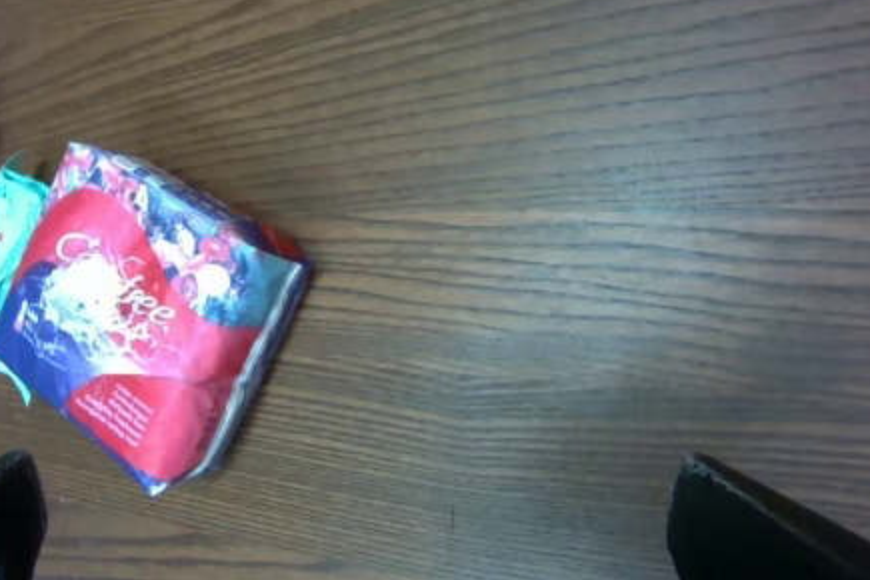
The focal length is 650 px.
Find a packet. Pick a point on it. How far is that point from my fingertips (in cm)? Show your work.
Where the fingertips would meet: at (350, 489), depth ≈ 9.5 cm
Packet: at (155, 293), depth ≈ 28.3 cm
Ahead = object depth - fingertip depth = 28.3 - 9.5 = 18.8 cm
Right of the fingertips ≈ -8.6 cm
Down from the fingertips ≈ -1.6 cm
Total distance = √(ahead² + right² + down²) = √(18.8² + (-8.6)² + (-1.6)²) = 20.7 cm
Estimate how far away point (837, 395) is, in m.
0.234
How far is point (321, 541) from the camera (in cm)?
30.5
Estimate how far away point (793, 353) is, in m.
0.240
